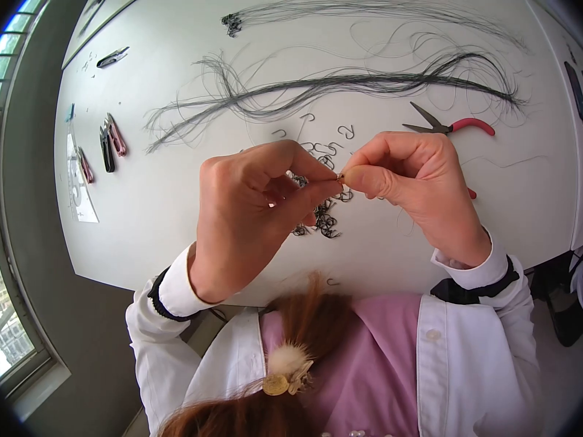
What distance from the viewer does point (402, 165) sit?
0.158 metres

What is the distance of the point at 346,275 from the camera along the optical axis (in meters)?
0.249

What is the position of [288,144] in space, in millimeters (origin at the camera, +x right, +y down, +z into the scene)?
(-2, -41, 121)

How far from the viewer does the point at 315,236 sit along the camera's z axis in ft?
0.802

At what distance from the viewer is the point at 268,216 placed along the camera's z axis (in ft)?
0.425

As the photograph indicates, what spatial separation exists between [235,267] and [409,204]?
0.113m

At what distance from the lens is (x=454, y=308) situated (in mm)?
155

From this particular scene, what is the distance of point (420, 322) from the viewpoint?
6.39 inches

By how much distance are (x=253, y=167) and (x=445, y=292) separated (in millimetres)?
238

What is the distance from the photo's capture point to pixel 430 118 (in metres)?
0.190

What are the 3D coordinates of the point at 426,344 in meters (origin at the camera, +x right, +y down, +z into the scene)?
(0.110, 0.104, 0.138)

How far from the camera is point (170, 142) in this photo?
0.246 metres

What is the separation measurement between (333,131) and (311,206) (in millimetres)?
116

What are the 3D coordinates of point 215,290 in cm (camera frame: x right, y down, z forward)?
(-4.9, 4.6, 13.2)

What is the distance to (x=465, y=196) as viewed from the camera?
0.115 meters
